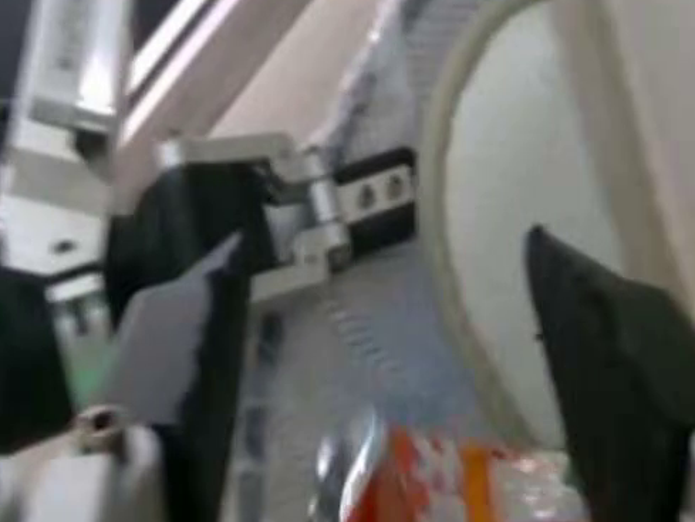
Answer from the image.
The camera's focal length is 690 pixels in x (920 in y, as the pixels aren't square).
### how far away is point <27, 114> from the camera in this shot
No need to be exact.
8 inches.

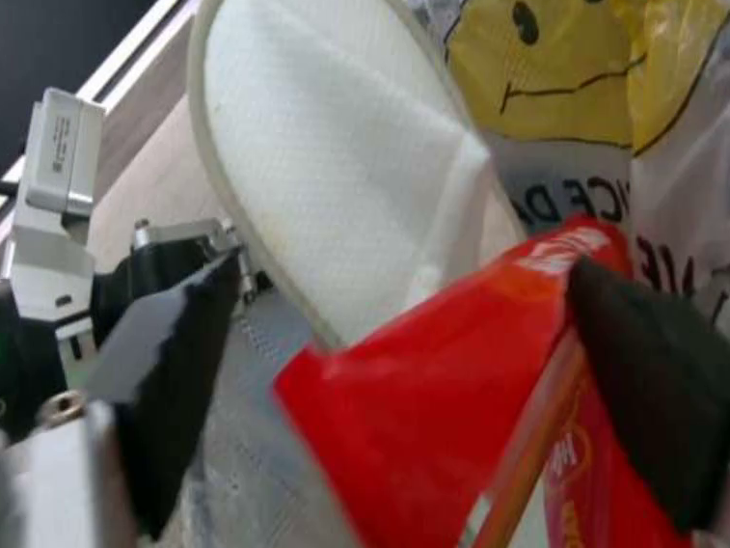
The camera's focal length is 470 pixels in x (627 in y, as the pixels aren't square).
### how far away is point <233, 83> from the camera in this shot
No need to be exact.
8 inches.

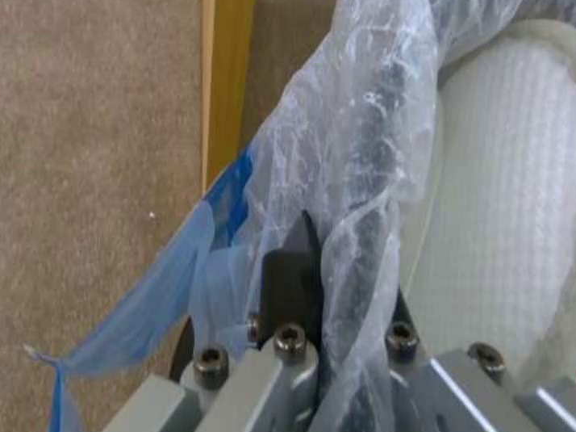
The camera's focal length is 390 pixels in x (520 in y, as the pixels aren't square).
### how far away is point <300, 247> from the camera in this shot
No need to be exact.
5 inches.

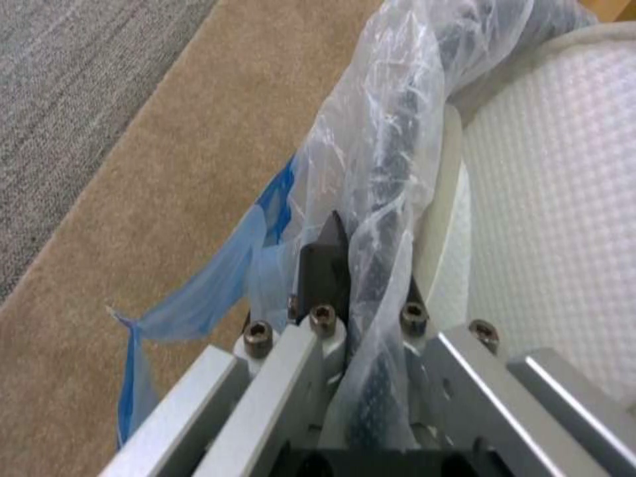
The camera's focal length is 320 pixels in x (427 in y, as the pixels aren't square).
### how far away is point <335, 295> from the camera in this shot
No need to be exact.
4 inches.

